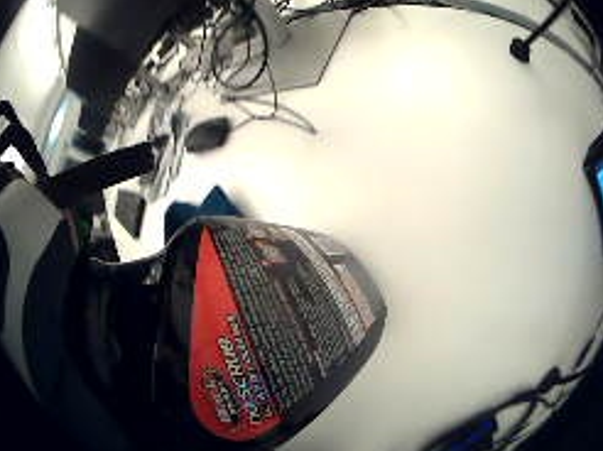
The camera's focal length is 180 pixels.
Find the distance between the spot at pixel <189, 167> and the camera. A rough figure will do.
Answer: 32 cm
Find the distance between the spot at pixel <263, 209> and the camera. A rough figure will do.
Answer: 22 cm
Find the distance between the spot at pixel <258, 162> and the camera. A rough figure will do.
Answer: 24 cm
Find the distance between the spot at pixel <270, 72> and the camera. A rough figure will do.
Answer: 23 cm
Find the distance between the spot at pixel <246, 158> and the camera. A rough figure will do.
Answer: 25 cm
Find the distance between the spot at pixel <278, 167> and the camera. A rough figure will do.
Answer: 22 cm
